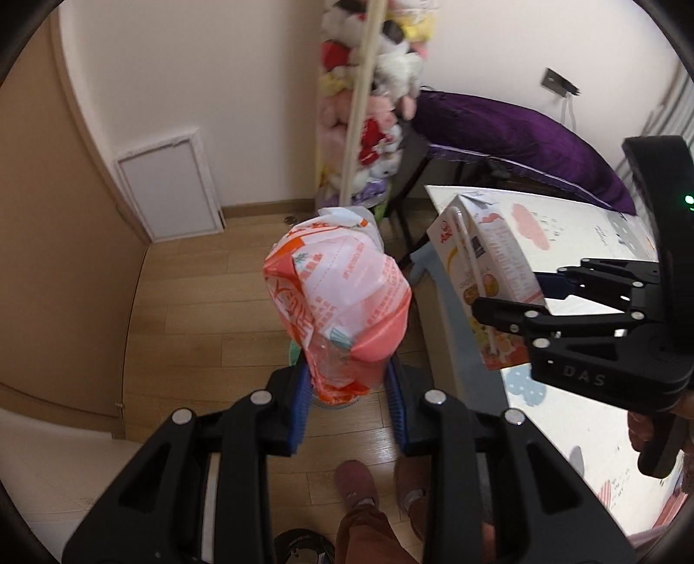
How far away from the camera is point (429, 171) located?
3.378 ft

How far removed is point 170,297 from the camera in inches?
35.17

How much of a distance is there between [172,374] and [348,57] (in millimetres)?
1071

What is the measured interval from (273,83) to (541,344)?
89.5cm

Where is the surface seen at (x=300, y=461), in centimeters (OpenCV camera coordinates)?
(-14.7, 55.6, 67.6)

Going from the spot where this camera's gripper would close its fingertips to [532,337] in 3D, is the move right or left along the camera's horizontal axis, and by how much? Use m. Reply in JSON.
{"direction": "right", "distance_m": 0.086}

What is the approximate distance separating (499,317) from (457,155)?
0.65m

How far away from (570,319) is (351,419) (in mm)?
792

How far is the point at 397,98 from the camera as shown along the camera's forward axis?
0.53 meters

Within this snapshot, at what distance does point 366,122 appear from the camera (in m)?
0.55

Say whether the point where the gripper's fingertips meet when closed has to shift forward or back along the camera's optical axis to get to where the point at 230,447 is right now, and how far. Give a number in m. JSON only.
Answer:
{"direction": "back", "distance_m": 0.076}

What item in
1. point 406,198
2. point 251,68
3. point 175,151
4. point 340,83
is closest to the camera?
point 340,83

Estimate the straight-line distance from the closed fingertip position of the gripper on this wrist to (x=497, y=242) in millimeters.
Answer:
112

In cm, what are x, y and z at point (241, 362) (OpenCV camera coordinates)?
(-35.8, 27.3, 81.5)

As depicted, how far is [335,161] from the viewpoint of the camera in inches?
26.86

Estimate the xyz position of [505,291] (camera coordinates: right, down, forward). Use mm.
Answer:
(95, 6, 142)

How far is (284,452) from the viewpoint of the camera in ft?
0.21

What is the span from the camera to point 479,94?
0.68 metres

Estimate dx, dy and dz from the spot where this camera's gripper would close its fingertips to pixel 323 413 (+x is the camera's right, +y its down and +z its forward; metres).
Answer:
(-0.079, 0.380, 0.632)

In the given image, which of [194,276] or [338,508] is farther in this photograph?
[194,276]

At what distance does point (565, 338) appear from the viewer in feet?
0.27

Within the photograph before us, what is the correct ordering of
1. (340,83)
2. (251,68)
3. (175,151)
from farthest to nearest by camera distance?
(175,151) → (251,68) → (340,83)

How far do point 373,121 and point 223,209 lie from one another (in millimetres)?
789

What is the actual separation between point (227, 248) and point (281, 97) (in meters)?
0.63

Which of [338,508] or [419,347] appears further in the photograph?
[419,347]

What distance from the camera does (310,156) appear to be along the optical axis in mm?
918

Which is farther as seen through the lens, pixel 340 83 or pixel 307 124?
pixel 307 124
